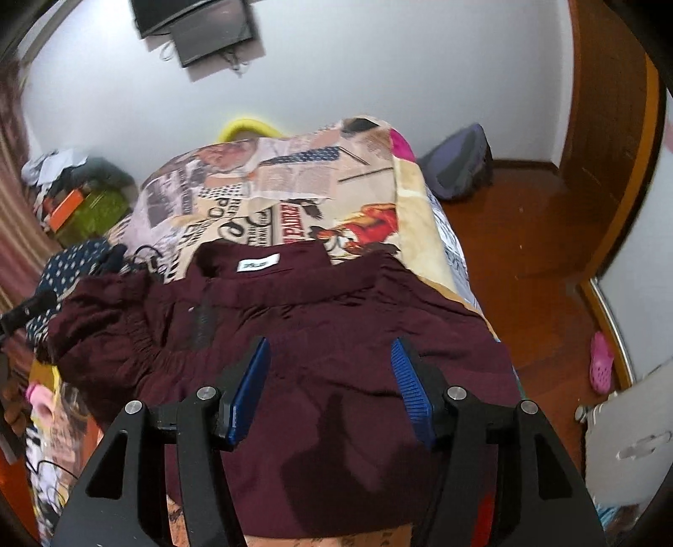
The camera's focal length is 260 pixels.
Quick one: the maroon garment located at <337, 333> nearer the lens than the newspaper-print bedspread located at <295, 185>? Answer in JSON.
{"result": true}
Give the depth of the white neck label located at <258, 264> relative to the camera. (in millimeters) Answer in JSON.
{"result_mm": 328}
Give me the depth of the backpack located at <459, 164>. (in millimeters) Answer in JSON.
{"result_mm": 1086}
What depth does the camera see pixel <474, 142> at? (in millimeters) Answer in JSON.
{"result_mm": 1008}
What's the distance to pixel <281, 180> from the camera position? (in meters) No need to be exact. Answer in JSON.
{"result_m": 0.59}
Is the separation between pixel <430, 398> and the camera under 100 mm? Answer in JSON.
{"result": true}
